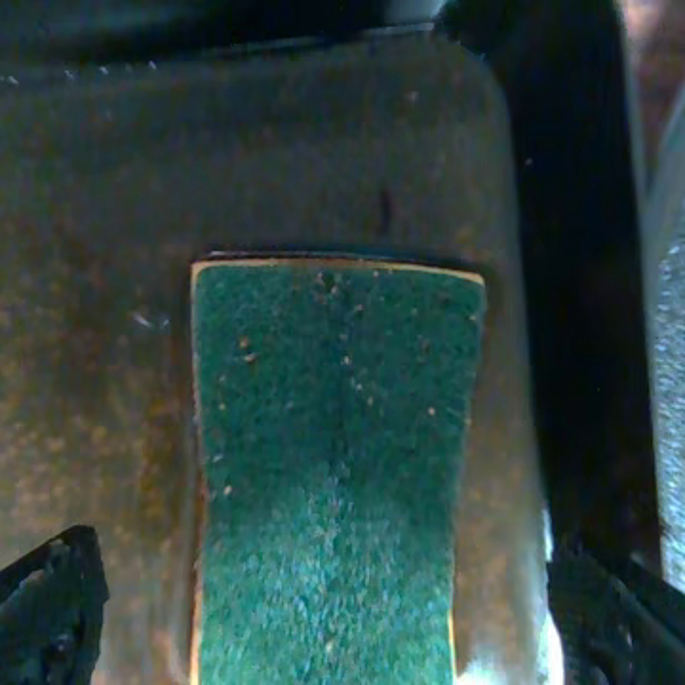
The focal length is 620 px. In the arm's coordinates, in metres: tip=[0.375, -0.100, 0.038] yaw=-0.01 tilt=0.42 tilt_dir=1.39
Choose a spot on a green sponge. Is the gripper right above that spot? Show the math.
Green sponge: at (333, 339)
Spot straight below the gripper: (315, 528)
Error right in the picture ≈ 0.003 m
Error up in the picture ≈ 0.033 m
Picture right, in the arm's axes = (cos(yaw), sin(yaw)) = (cos(-0.01), sin(-0.01)) = (1.000, -0.010)
Picture up, in the arm's axes = (-sin(yaw), cos(yaw)) = (0.010, 1.000)
Move = error right · picture right + error up · picture up = 0.003 · (1.000, -0.010) + 0.033 · (0.010, 1.000) = (0.003, 0.033) m
Target = tip + move = (0.375, -0.100) + (0.003, 0.033) = (0.378, -0.067) m
Length of the move = √(0.003² + 0.033²) = 0.033 m
Lined up (within 0.02 m)? 0.033 ≥ 0.02, so no
